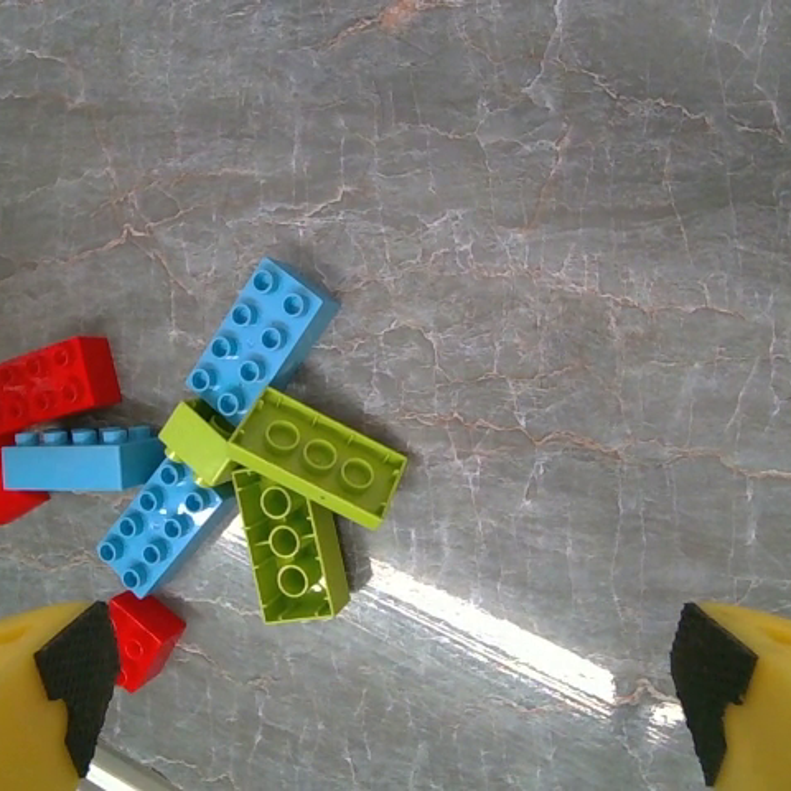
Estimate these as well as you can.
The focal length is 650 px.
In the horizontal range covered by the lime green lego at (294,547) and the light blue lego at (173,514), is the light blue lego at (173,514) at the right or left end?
left
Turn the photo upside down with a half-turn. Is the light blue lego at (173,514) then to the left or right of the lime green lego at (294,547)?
right
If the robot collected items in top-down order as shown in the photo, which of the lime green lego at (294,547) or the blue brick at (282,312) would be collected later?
the lime green lego
